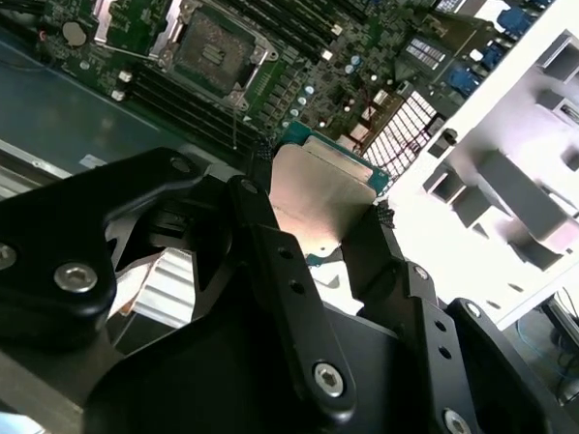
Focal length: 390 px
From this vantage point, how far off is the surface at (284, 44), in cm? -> 34.6 centimeters
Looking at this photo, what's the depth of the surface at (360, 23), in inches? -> 12.9 inches
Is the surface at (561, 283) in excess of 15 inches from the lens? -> yes
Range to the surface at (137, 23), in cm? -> 33.8 centimeters
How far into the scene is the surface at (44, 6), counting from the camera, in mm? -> 340 millimeters
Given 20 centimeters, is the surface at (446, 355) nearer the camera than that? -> yes
